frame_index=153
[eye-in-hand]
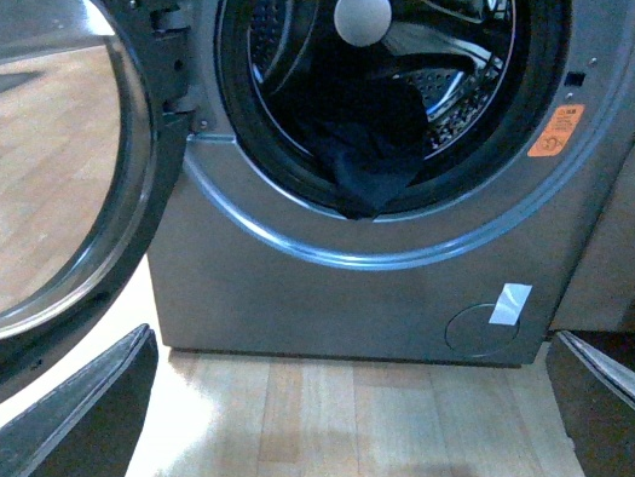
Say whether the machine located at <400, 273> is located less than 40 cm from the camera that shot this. no
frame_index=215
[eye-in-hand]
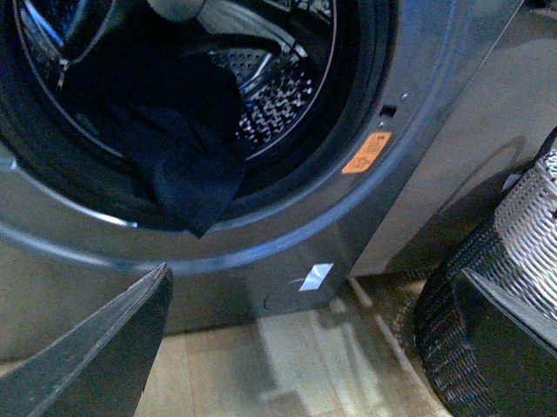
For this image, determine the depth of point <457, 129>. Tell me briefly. 45.1 cm or so.
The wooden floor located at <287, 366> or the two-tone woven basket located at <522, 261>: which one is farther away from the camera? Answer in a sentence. That's the wooden floor.
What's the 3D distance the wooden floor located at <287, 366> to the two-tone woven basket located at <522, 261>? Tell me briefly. ~43.7 cm
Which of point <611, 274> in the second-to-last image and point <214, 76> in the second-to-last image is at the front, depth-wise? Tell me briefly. Going with point <214, 76> in the second-to-last image.
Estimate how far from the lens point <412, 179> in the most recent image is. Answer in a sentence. It's about 50.5 cm away.
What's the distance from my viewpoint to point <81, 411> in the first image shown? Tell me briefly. Roughly 7.1 cm from the viewpoint.
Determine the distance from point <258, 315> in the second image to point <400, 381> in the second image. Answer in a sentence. They're about 32.1 cm apart.
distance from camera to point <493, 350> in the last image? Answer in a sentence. It's 8.4 cm away.
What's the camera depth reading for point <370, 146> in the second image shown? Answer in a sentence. Point <370, 146> in the second image shown sits about 42.7 cm away.
